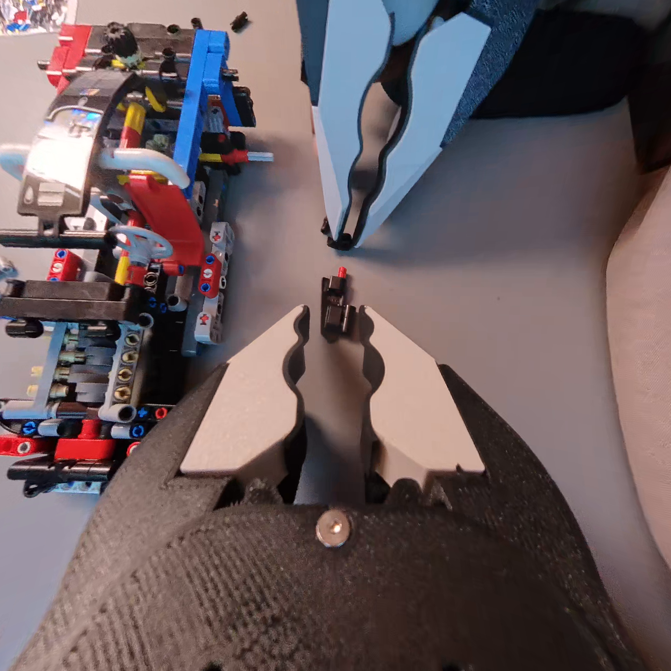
**Question:** How far is it from the point at (56, 633) over to the point at (462, 174) in cm? Reply in plain English.
**Answer:** That's roughly 24.8 centimeters.

**Question:** Depth comparison between the point at (462, 174) and the point at (81, 221): which is farther? Reply in plain English.
**Answer:** Farther: the point at (462, 174)

**Question:** What's the depth of the point at (222, 548) in this frame in cm? Reply in plain English.
**Answer:** Its depth is about 4.7 centimeters.

**Question:** Report the depth value at the point at (193, 121). [cm] Reply in plain English.
**Answer:** Somewhere near 14.0 centimeters.

**Question:** Quick check: how far is the point at (81, 221) from the point at (267, 202) in cm? Reply in plain English.
**Answer:** Estimated: 10.7 centimeters.

